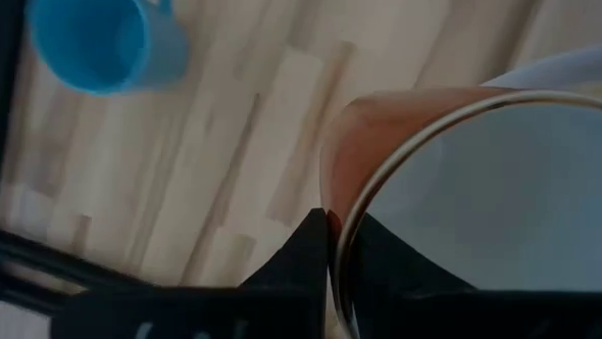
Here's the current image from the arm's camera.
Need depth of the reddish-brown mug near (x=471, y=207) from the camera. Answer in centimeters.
around 15.3 centimeters
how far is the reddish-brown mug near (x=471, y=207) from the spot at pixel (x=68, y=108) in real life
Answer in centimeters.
around 39.2 centimeters
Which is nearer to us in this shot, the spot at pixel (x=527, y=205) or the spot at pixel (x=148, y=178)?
the spot at pixel (x=527, y=205)
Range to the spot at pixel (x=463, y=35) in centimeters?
around 32.0 centimeters
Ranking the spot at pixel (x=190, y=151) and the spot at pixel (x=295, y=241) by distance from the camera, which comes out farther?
the spot at pixel (x=190, y=151)
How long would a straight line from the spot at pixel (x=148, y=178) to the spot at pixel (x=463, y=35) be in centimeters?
around 36.1 centimeters
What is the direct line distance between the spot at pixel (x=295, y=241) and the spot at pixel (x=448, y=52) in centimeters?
around 31.6 centimeters
